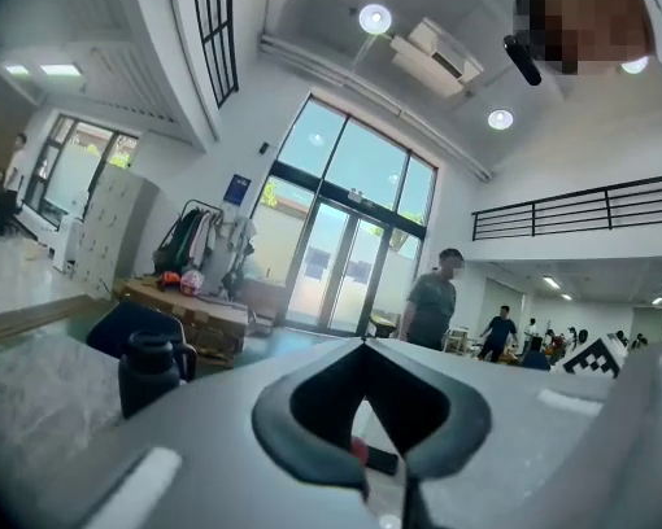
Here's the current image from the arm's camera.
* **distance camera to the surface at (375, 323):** 3.47 m
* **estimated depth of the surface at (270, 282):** 2.90 m
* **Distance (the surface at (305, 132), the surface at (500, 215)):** 4.46 m
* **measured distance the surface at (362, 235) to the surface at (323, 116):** 2.54 m
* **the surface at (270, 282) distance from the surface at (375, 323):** 1.96 m
